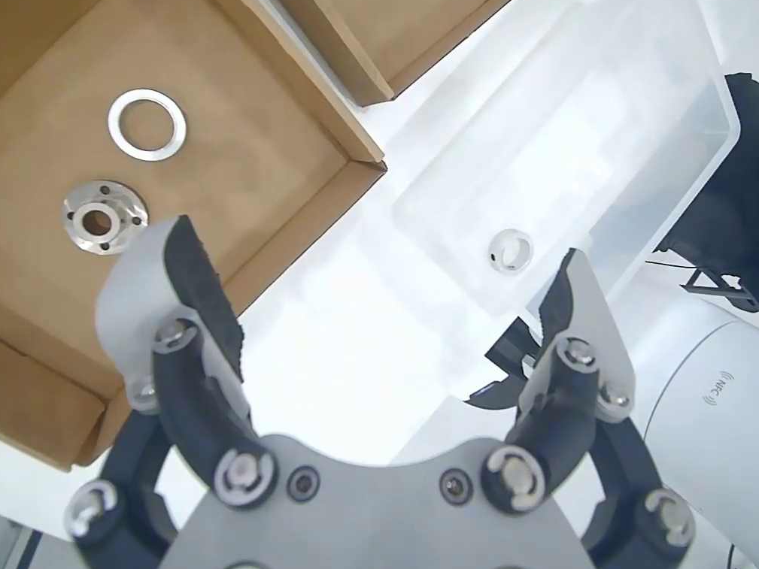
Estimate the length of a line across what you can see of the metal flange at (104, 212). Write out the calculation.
True size: about 5.6 cm
Endpoints: (75, 244), (128, 187)
Size in the image = sqrt((128 - 75)^2 + (244 - 187)^2) = 78 px
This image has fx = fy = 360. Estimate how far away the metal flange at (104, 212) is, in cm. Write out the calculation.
Distance = focal length * true size / size in the image = 360 * 5.6 / 78 = 25.8 cm
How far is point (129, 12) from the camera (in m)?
0.239
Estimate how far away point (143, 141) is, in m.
0.260
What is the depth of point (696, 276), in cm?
122.4
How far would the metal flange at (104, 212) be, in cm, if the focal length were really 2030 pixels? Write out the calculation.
Distance = focal length * true size / size in the image = 2030 * 5.6 / 78 = 145.7 cm
